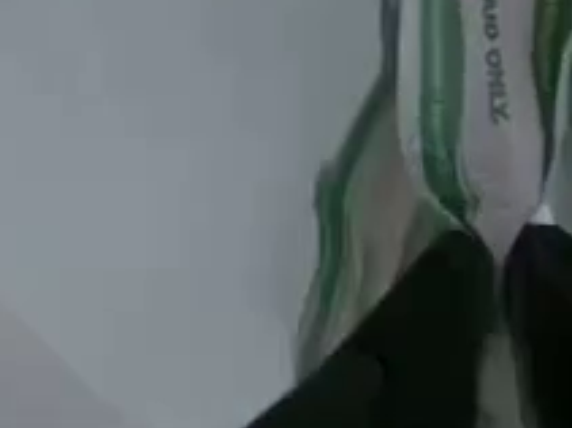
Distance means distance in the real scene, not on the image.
| pixel (237, 291) → pixel (470, 163) length | 0.044 m |
| pixel (169, 272) distance to camera | 0.137 m |
| the pale strip seen at (486, 25) range from camera | 0.107 m |
| further back: pixel (451, 1) or pixel (318, 402) | Pixel (451, 1) |
| nearer of pixel (212, 172) and pixel (454, 107) | Pixel (454, 107) |
| direct distance pixel (451, 1)–the pale strip seen at (486, 25) | 0.005 m |
